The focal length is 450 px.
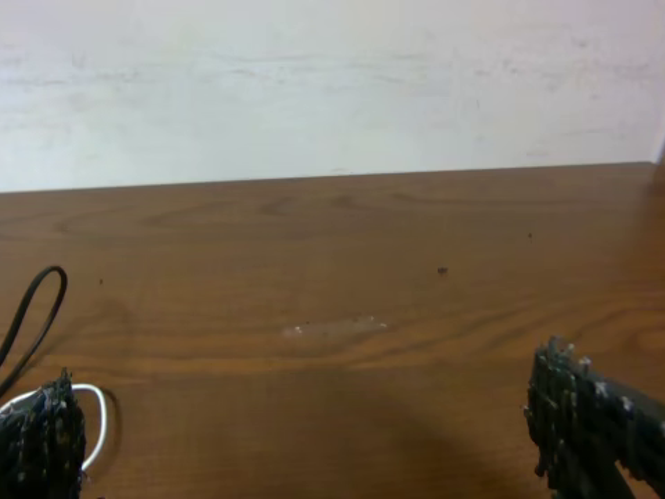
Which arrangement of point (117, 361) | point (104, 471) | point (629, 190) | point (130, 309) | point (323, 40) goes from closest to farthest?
point (104, 471) → point (117, 361) → point (130, 309) → point (323, 40) → point (629, 190)

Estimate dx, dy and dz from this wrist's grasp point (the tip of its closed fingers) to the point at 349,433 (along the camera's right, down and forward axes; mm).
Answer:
(20, 79, 186)

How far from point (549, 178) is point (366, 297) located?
38.1cm

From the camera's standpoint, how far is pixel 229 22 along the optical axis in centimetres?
50.2

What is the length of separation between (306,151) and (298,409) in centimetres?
38.4

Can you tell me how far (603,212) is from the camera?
550 millimetres

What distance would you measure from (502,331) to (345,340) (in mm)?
124

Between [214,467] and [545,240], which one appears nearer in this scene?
[214,467]

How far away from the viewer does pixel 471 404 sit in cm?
30.5

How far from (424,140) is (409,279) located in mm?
264

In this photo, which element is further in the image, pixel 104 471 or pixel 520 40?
pixel 520 40

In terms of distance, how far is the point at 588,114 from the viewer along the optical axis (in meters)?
0.629

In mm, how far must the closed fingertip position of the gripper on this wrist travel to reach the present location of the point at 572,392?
54

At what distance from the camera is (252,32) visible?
51.2cm

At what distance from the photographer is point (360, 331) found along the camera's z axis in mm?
360

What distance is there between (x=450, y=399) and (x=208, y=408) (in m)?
0.161

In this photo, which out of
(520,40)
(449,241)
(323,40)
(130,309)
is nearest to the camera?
(130,309)

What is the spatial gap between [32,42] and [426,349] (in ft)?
1.754

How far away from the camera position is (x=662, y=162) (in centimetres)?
67.7

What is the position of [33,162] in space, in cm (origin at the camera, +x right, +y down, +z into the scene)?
(-39.0, -11.3, 54.9)

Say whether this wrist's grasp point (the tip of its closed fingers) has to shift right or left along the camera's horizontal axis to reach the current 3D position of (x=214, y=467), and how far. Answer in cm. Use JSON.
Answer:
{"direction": "left", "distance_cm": 6.0}

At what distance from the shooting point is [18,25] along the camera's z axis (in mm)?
468

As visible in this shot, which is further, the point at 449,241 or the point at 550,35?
the point at 550,35

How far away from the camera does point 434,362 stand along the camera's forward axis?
336mm

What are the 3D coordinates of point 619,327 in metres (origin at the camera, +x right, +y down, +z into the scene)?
(0.227, 0.062, 0.378)

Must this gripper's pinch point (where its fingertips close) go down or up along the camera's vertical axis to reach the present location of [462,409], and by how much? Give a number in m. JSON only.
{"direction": "down", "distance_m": 0.070}

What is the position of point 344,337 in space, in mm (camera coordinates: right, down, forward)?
(8, 68, 353)
